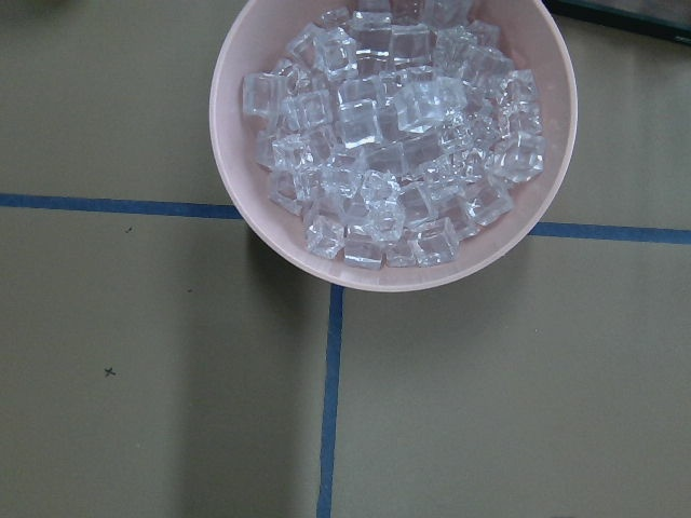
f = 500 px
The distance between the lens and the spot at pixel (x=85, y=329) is 37.7 centimeters.
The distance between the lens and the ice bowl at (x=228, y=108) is 29.4 centimeters.
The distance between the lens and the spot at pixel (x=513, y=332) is 36.6 centimeters.
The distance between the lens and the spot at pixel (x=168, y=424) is 37.3 centimeters.
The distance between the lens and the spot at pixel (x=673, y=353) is 36.2 centimeters.
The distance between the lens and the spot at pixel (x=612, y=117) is 36.9 centimeters.
